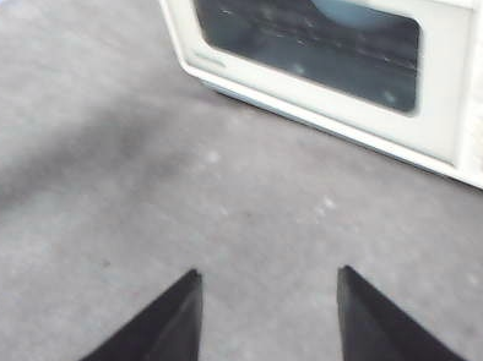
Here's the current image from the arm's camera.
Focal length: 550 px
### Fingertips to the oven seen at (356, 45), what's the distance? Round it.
about 12 inches

